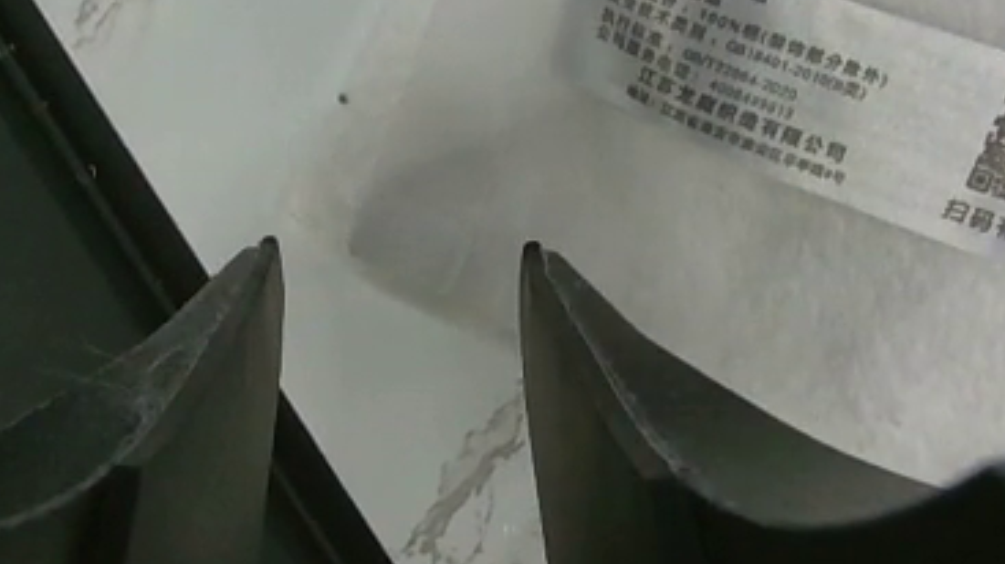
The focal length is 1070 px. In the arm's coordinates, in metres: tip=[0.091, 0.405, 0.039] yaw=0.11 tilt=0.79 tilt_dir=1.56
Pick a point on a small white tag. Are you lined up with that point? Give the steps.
Small white tag: pixel (1003, 154)
Where the gripper would land if lowered straight down: (377, 241)
Offset right in the image ≈ 0.076 m
Offset up in the image ≈ 0.018 m
Image right, in the arm's axes = (cos(yaw), sin(yaw)) = (cos(0.11), sin(0.11)) = (0.994, 0.110)
Image up, in the arm's axes = (-sin(yaw), cos(yaw)) = (-0.110, 0.994)
Move = offset right · image right + offset up · image up = 0.076 · (0.994, 0.110) + 0.018 · (-0.110, 0.994) = (0.074, 0.026) m
Goal = tip + move = (0.091, 0.405) + (0.074, 0.026) = (0.165, 0.431) m
Distance to move = √(0.074² + 0.026²) = 0.078 m
Lined up (within 0.02 m)? 0.078 ≥ 0.02, so no
